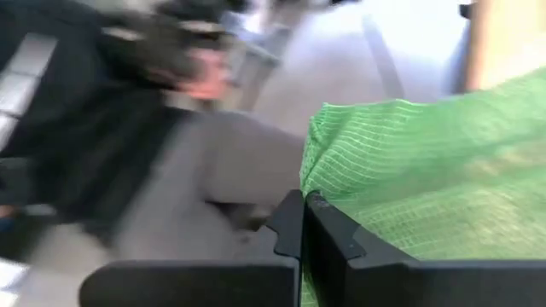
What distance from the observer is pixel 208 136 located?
1.897 feet

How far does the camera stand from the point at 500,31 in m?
0.335

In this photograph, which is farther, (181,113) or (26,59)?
(181,113)

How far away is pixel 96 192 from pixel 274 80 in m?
1.547

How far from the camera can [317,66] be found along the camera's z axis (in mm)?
1749

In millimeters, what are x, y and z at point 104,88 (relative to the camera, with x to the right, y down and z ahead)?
(-339, -130, 534)

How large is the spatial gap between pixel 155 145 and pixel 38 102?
202 millimetres

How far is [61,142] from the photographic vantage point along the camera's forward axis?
0.494 meters

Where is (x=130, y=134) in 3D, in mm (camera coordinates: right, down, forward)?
(-305, -42, 565)

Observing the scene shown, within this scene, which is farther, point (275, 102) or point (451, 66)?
point (275, 102)

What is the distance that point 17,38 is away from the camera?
1.441 feet

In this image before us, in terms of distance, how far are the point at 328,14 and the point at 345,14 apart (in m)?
0.158

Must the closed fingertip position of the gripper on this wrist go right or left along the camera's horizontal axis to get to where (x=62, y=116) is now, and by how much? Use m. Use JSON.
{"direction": "left", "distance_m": 0.394}

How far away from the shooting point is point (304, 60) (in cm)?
186.2

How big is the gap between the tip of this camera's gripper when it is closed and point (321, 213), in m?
0.027

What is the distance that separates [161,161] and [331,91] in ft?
3.849

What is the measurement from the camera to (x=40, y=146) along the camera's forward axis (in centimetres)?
47.4

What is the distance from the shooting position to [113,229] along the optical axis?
550 mm

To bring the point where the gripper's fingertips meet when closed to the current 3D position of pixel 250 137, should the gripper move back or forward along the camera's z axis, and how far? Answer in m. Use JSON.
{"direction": "forward", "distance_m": 0.453}

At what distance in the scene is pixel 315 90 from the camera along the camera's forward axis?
1.631 metres

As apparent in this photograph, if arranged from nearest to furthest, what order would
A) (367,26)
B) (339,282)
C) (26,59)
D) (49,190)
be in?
(339,282), (26,59), (49,190), (367,26)

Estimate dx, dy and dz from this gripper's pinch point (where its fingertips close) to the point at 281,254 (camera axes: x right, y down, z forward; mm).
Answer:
(-10, 3, -49)

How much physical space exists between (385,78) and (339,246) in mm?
1471

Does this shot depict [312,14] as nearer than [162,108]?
No

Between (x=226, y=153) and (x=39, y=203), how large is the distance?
1.142 ft

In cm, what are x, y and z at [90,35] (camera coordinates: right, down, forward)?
(-34.9, -22.2, 50.9)

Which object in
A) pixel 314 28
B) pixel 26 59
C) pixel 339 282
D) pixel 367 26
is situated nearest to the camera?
pixel 339 282
